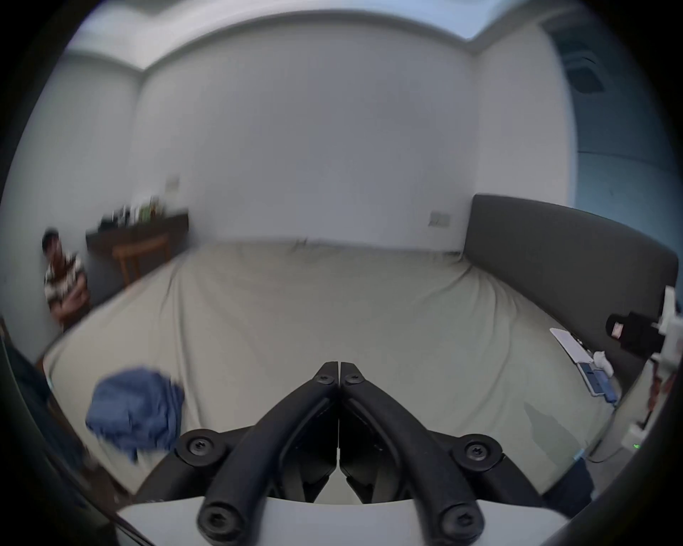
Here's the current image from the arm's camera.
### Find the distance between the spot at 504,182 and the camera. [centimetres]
94.9 cm

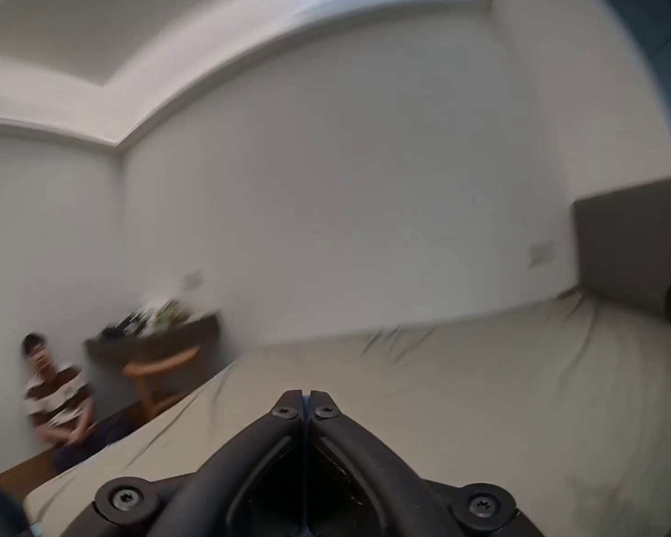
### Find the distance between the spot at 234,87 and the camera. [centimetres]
149.5 cm

